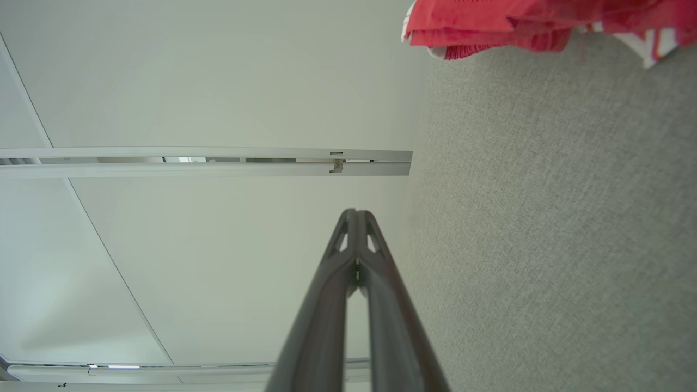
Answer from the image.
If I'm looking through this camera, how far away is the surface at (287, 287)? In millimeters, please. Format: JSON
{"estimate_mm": 807}
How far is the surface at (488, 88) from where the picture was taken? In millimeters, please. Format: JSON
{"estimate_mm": 209}
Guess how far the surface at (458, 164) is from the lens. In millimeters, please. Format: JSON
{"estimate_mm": 256}
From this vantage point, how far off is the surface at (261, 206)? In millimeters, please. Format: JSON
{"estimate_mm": 688}
